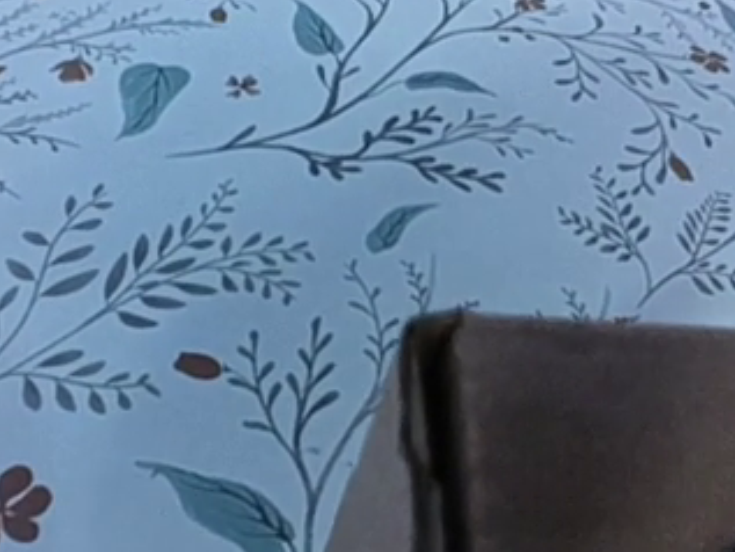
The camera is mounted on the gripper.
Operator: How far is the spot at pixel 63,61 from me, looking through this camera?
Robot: 21.2 centimeters
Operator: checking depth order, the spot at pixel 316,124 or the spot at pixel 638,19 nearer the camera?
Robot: The spot at pixel 316,124
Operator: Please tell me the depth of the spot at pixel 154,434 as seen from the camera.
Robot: 14.6 centimeters
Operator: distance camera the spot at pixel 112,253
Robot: 17.2 centimeters
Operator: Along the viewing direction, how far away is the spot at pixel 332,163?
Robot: 20.3 centimeters
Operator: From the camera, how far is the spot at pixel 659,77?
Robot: 26.3 centimeters
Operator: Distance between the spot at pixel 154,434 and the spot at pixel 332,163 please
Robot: 8.9 centimeters
